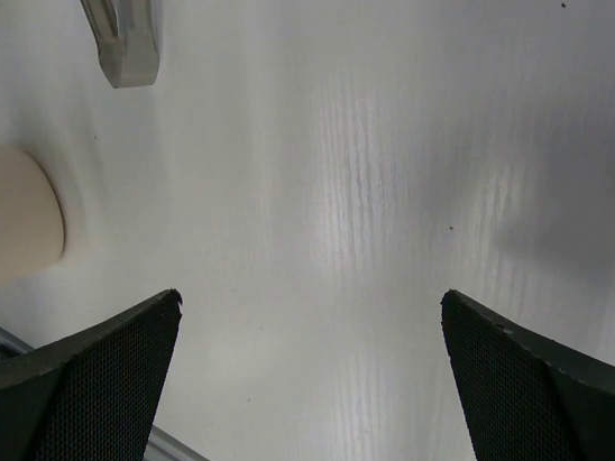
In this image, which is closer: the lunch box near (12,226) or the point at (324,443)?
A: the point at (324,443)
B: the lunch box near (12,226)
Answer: A
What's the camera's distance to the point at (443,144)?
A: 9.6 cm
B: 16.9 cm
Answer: B
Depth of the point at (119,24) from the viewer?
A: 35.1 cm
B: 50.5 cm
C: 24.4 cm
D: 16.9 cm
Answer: C
